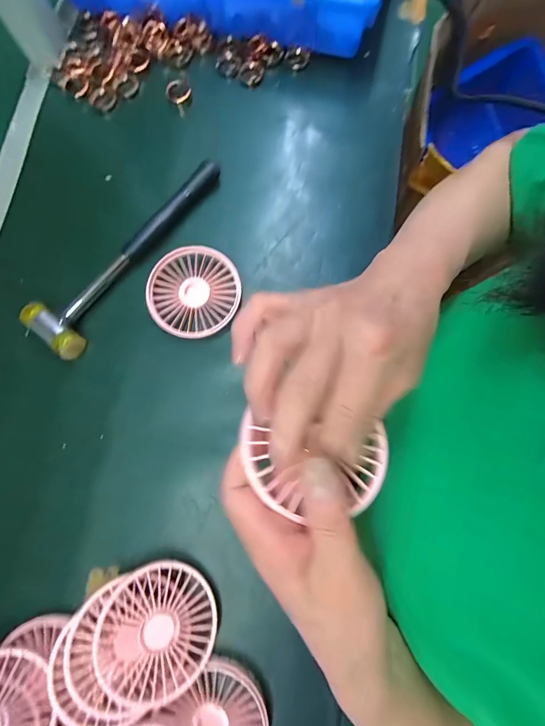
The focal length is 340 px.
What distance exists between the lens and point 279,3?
348mm

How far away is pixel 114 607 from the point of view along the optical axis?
0.842ft

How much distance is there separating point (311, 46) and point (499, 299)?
390mm

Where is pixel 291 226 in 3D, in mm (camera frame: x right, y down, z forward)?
(20, -142, 356)

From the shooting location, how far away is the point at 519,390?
179 millimetres

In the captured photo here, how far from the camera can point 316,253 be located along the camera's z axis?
0.351 meters

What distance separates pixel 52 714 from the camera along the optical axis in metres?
0.248

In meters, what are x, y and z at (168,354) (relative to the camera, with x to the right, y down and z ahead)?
(-0.102, -0.008, 0.334)

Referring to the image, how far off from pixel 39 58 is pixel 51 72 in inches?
0.85

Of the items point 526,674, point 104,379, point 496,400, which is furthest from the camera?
point 104,379

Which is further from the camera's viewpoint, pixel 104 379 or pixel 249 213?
pixel 249 213

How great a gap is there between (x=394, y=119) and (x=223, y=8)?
0.216 meters

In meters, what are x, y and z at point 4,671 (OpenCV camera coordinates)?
(-0.208, 0.239, 0.266)

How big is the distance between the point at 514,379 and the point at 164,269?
0.299 meters

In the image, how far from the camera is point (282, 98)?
389 millimetres

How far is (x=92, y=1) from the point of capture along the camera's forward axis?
39.2cm

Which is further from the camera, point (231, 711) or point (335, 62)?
point (335, 62)

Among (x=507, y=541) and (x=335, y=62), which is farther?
(x=335, y=62)

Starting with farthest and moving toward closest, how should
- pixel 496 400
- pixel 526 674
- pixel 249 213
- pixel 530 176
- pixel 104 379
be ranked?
pixel 249 213 → pixel 104 379 → pixel 530 176 → pixel 496 400 → pixel 526 674

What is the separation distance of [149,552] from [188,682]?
9.5 cm

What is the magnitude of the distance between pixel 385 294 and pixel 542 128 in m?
0.208

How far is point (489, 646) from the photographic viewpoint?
0.159 m

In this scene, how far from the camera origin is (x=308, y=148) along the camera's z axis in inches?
14.81
